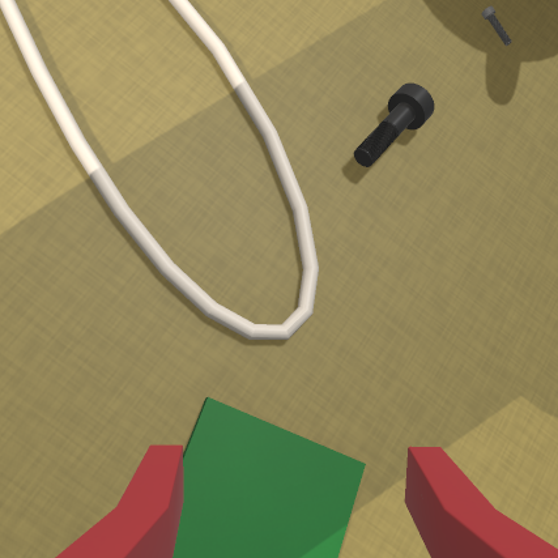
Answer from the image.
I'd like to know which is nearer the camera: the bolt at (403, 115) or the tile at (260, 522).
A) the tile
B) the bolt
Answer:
A
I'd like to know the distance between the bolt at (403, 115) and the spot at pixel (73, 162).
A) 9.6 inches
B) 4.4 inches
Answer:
B
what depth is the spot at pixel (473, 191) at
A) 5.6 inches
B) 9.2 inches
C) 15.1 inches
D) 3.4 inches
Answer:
B
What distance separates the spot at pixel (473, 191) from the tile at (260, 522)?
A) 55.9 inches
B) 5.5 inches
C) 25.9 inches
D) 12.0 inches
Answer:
B
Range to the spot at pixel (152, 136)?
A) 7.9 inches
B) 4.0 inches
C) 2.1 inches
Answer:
A
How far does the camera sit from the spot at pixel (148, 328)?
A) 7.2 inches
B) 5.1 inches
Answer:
A
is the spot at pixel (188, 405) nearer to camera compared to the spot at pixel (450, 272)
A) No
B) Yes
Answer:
B
